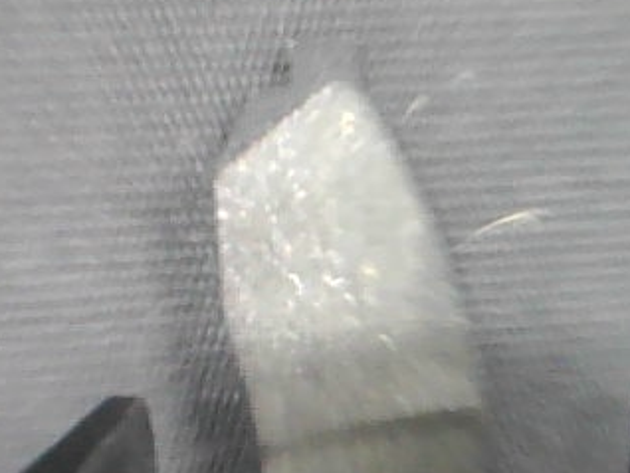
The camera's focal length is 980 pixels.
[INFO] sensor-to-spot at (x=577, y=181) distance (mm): 149
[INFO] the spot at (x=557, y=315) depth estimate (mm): 150
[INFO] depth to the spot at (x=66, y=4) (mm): 146
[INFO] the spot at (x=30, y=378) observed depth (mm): 149
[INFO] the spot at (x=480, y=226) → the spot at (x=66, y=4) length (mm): 70
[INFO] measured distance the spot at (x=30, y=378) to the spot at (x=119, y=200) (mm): 29
